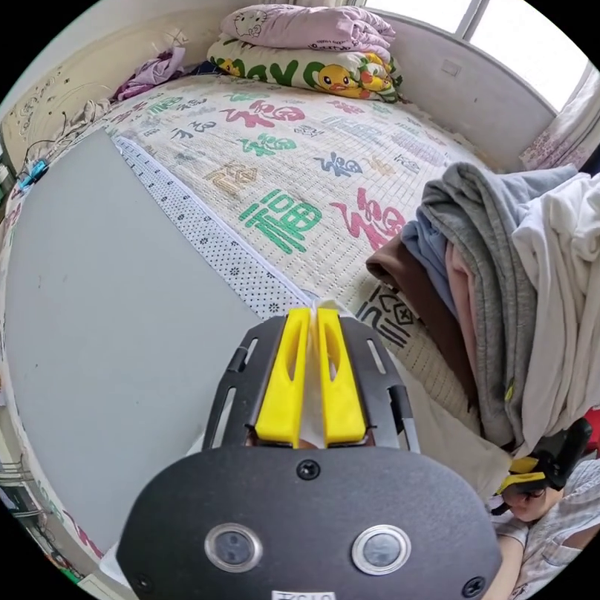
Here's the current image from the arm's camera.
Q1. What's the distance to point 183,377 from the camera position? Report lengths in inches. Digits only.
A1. 7.2

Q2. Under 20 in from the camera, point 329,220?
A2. Yes.

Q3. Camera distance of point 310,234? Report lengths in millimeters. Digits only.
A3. 274

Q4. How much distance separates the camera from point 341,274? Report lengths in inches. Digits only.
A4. 10.0

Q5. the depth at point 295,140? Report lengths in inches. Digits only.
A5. 14.7

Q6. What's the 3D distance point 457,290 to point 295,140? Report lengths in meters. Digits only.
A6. 0.423

